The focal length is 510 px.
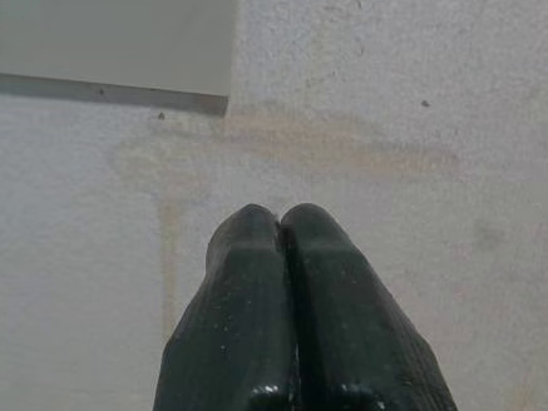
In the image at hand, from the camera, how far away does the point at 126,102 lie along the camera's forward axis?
25.8 centimetres

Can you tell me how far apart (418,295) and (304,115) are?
0.126 meters

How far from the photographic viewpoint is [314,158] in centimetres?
27.0

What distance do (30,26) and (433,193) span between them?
223 millimetres

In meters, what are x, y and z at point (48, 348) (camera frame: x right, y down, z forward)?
(-0.154, 0.098, 0.335)

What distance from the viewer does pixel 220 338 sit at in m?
0.061

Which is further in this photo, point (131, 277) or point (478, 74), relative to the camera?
point (131, 277)

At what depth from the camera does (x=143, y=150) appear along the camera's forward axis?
0.270 metres

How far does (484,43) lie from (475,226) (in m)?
0.096

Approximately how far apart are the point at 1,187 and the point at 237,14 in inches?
6.65

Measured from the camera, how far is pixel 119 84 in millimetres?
252

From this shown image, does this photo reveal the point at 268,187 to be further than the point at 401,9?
Yes

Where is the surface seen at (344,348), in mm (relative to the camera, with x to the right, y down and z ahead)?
(8, 17, 63)

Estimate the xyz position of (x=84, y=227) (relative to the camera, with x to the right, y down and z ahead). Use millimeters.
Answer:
(-113, 13, 293)

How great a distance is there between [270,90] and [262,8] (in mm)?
40

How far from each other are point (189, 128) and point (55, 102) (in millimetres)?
73

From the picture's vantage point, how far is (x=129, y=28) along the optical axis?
0.240 m

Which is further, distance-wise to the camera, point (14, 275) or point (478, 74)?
point (14, 275)

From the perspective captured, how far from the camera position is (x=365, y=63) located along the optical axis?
24.8cm

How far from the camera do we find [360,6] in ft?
0.776

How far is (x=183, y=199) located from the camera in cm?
28.2
